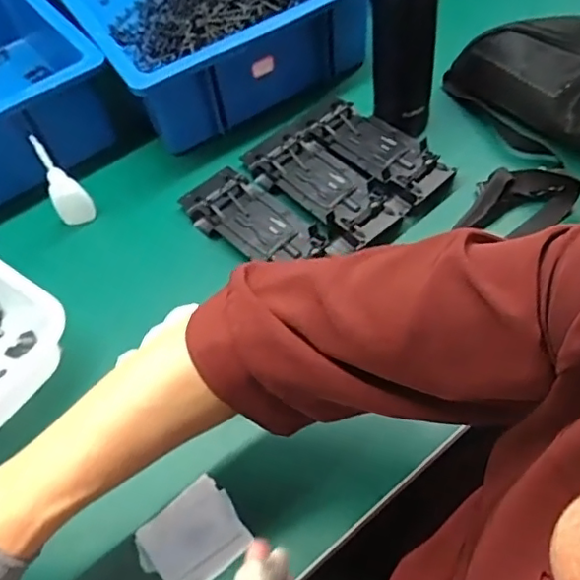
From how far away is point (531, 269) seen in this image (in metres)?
0.28

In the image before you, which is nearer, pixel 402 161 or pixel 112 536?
pixel 112 536

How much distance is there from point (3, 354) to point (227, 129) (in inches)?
13.48

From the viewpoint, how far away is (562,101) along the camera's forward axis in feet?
2.04

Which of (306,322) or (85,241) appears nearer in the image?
(306,322)

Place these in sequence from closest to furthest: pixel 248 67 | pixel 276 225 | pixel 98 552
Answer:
pixel 98 552 < pixel 276 225 < pixel 248 67

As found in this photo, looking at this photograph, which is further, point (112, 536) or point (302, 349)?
point (112, 536)

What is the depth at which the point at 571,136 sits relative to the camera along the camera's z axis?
613 millimetres

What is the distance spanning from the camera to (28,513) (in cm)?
35.1

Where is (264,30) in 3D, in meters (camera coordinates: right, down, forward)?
(-0.025, -0.267, 0.638)

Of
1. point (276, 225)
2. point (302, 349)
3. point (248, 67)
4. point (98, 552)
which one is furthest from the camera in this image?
point (248, 67)

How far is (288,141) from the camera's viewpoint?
666 millimetres

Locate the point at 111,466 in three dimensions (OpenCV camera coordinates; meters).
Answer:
(-0.108, 0.107, 0.361)

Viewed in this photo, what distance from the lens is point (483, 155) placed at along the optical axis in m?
0.64

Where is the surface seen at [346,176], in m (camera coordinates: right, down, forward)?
(0.060, -0.118, 0.631)

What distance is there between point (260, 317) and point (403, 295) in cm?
8.6

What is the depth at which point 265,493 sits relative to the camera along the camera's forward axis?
48.2 centimetres

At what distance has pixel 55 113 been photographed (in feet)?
2.12

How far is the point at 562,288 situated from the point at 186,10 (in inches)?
27.08

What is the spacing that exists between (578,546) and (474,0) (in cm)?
107.8

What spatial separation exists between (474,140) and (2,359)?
0.53 meters

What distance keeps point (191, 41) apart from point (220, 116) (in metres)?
0.14

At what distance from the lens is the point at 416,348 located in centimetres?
31.2
